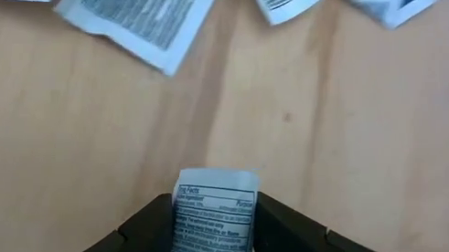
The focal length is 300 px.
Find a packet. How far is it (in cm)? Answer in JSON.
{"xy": [208, 238], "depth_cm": 9.1}
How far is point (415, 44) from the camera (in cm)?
14.2
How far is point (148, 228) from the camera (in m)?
0.075
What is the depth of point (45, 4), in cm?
12.1
